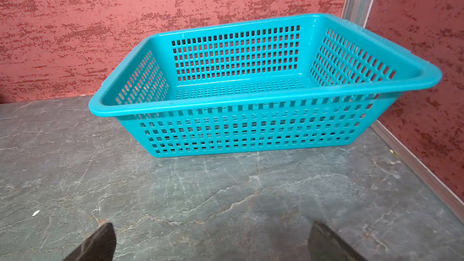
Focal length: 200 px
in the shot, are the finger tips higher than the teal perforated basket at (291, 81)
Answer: No.
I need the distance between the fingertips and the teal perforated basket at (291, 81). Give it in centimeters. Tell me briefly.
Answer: It measures 36.8 cm.
